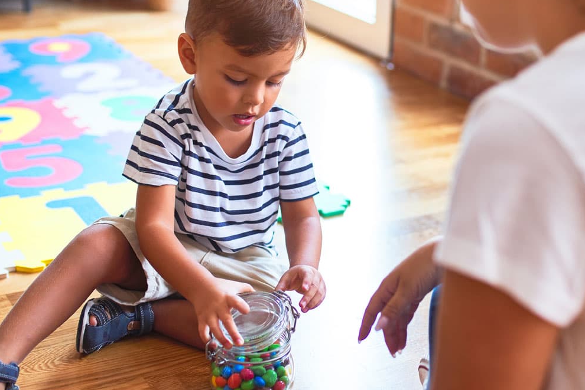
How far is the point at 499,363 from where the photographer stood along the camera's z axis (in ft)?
1.93

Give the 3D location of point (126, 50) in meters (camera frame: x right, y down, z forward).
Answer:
(-0.54, -0.47, 3.02)

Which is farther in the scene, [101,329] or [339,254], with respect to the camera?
[339,254]

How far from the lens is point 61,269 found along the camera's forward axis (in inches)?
51.4

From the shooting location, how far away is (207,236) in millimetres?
1376

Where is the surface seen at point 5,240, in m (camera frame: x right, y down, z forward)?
(-0.53, 0.08, 1.70)

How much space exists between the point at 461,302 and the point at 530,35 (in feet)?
0.69

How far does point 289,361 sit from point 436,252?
2.36ft

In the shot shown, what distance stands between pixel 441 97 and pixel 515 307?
2179 millimetres

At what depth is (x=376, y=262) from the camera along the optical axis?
1677 millimetres

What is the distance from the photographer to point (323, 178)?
6.77ft

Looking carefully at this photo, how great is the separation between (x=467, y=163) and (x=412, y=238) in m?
1.22

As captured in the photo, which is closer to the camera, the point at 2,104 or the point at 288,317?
the point at 288,317

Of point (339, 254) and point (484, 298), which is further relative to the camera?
point (339, 254)

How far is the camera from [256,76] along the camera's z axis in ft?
4.12

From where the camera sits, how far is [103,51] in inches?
118

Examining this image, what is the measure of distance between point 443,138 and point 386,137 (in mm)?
144

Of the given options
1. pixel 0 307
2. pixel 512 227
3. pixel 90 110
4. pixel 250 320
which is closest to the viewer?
pixel 512 227

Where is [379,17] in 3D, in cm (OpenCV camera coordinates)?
(28, -58, 304)

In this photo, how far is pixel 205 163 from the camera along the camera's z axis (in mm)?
1337

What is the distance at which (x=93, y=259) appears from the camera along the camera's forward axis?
1.32 m

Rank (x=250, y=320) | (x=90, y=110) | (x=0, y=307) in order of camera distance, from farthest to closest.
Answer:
(x=90, y=110), (x=0, y=307), (x=250, y=320)
